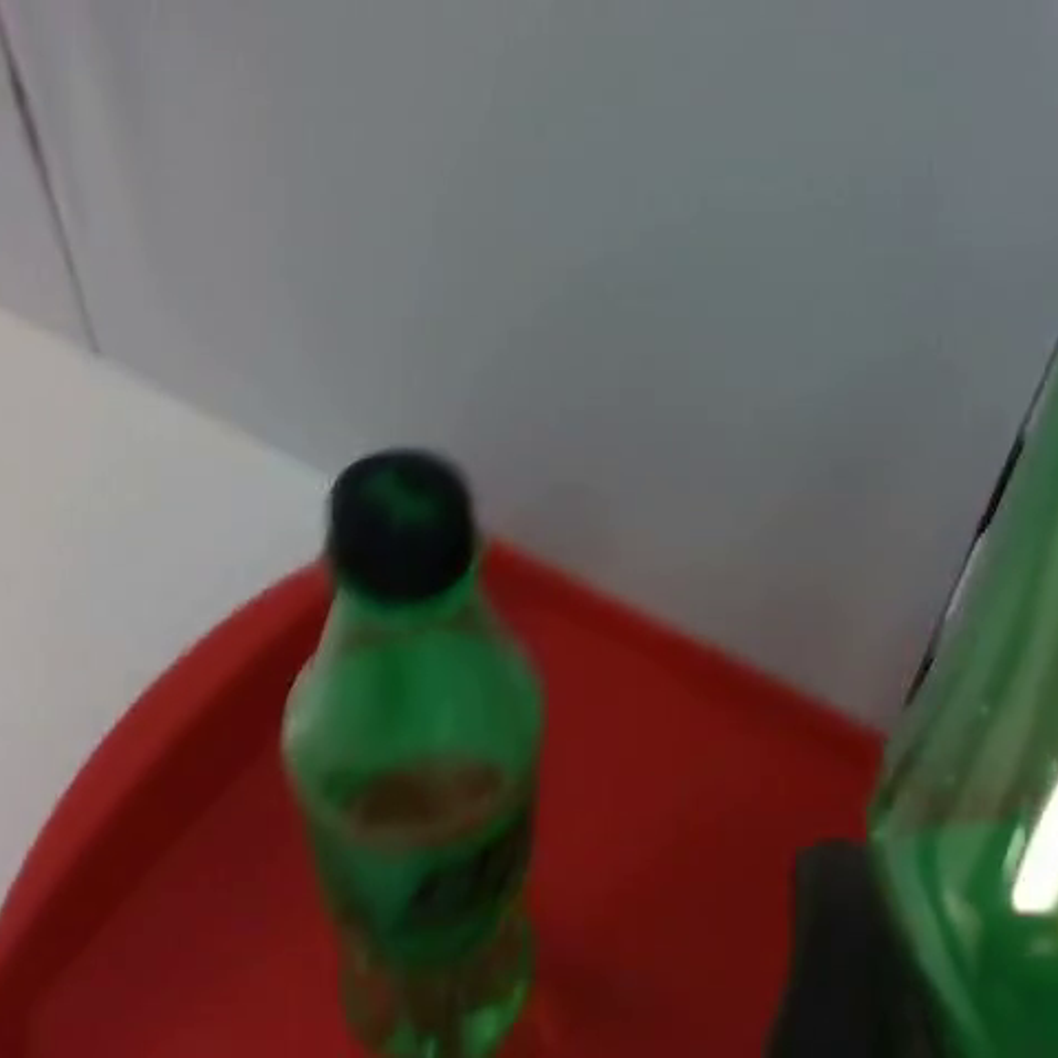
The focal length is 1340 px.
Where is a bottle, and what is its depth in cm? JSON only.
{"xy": [413, 728], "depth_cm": 30.4}
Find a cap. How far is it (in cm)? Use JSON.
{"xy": [402, 538], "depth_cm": 26.3}
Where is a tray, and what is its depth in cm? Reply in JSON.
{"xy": [162, 926], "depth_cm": 45.6}
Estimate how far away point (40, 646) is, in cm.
52.7
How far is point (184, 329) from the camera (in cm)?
56.4
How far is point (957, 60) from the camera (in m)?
0.316
